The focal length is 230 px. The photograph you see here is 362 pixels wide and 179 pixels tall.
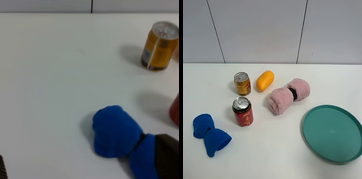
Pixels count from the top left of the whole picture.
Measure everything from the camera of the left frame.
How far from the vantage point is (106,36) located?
63.3cm

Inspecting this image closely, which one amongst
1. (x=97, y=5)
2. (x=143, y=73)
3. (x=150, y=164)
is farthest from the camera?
(x=97, y=5)

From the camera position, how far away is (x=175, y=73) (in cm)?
54.3

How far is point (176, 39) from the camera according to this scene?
19.05 inches

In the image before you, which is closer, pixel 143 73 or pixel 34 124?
pixel 34 124

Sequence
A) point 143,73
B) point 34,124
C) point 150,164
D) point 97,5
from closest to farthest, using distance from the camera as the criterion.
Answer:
point 150,164
point 34,124
point 143,73
point 97,5

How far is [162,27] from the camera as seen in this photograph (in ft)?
1.653

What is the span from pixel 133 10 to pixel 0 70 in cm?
45.6

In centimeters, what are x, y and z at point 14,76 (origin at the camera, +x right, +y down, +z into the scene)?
(-17.1, -2.9, 51.6)

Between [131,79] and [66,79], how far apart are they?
148 mm

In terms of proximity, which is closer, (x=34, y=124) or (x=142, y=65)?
(x=34, y=124)

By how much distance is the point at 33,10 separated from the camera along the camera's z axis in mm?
717

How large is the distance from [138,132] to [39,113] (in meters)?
0.198

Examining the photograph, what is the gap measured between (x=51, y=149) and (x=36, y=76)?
0.189 meters

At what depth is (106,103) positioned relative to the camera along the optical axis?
474mm

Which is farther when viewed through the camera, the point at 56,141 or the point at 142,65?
the point at 142,65

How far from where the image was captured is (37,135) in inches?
16.49

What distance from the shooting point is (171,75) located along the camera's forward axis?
53.8 centimetres

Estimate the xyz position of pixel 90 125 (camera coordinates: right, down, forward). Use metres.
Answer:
(0.002, 0.069, 0.437)

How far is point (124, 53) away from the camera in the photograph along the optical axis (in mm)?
588

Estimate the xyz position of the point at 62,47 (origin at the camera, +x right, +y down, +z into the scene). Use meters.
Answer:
(-0.072, -0.109, 0.593)

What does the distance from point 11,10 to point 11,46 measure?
0.189m

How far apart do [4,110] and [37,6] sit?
1.303 feet
